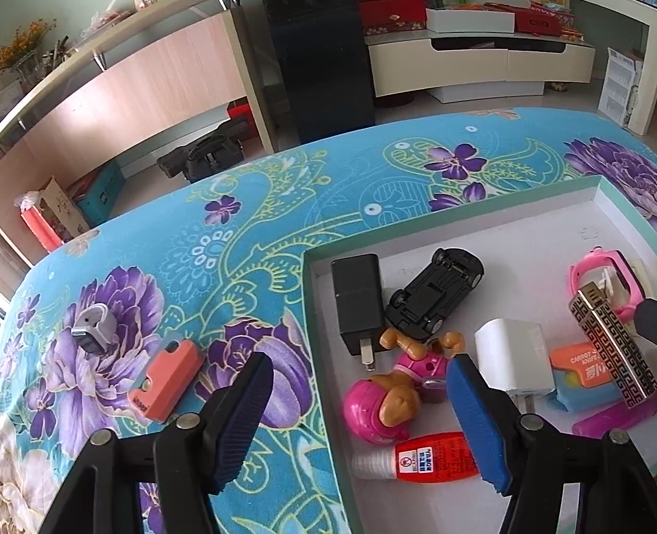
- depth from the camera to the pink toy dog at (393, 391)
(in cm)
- 14.7 centimeters
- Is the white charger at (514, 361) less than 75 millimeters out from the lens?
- No
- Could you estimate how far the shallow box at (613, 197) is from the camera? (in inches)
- 8.2 inches
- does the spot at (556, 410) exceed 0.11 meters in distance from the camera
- Yes
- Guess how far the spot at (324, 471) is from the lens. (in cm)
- 16.2 centimeters
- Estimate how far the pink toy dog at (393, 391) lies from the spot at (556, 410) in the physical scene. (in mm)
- 107 millimeters
